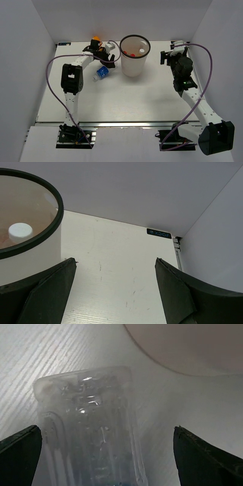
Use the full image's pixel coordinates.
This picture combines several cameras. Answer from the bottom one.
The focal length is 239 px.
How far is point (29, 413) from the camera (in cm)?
18.2
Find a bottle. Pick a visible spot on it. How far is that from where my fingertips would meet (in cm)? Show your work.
Where the fingertips would meet: pixel (106, 431), depth ~ 14.9 cm
Bottle: pixel (92, 445), depth ~ 18.7 cm
Forward = object depth - fingertip depth = 18.7 - 14.9 = 3.8 cm
Right of the fingertips ~ -1.2 cm
Down from the fingertips ~ 1.5 cm
Total distance = sqrt(forward**2 + right**2 + down**2) = sqrt(3.8**2 + (-1.2)**2 + 1.5**2) = 4.3 cm
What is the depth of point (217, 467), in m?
0.083
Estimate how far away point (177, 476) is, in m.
0.212
